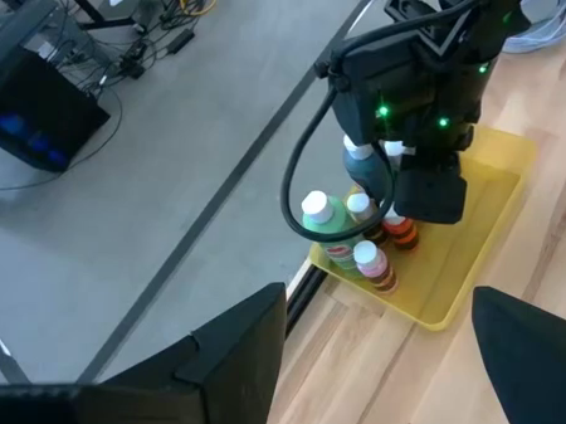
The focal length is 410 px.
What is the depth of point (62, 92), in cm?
216.9
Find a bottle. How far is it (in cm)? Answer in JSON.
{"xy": [374, 266], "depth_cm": 44.6}
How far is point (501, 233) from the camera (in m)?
0.504
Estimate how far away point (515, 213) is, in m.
0.510
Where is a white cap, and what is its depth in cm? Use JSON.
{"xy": [316, 205], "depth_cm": 40.8}
